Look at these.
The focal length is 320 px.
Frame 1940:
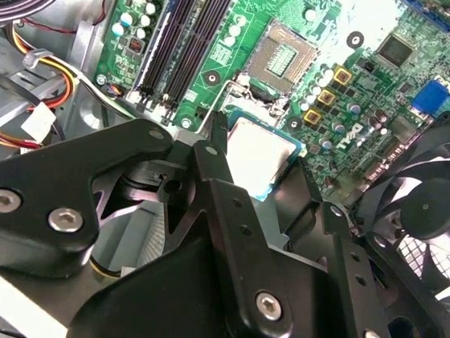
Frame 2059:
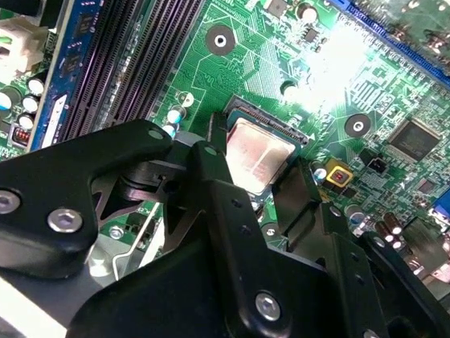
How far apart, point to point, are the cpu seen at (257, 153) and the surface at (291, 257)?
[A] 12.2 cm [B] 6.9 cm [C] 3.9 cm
[B] 6.9 cm
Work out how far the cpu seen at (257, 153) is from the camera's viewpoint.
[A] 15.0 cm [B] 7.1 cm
[A] 15.0 cm
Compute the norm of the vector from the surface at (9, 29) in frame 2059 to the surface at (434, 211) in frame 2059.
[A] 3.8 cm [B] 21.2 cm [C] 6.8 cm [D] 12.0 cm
[B] 21.2 cm
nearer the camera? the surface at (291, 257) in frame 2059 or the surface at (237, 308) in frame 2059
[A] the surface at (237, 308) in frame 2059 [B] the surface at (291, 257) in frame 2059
[A] the surface at (237, 308) in frame 2059
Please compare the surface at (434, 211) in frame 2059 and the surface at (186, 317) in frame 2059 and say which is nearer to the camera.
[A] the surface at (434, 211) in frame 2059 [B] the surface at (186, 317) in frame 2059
[B] the surface at (186, 317) in frame 2059
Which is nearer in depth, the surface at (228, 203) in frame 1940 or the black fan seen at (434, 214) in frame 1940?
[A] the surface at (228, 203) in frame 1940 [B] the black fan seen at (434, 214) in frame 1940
[A] the surface at (228, 203) in frame 1940
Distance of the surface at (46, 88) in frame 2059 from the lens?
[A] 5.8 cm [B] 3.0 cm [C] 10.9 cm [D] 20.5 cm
[C] 10.9 cm
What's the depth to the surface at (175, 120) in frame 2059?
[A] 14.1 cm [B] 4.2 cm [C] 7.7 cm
[A] 14.1 cm
